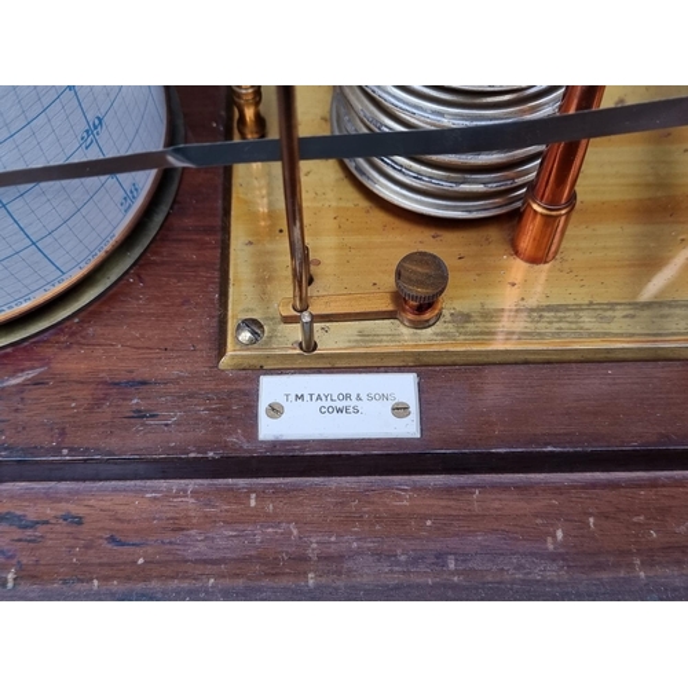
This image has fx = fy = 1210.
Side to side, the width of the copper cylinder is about 11mm.
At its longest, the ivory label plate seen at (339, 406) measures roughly 40mm.
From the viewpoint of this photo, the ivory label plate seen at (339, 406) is 302mm away.
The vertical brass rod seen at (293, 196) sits 277mm from the camera.
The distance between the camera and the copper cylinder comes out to 300mm.
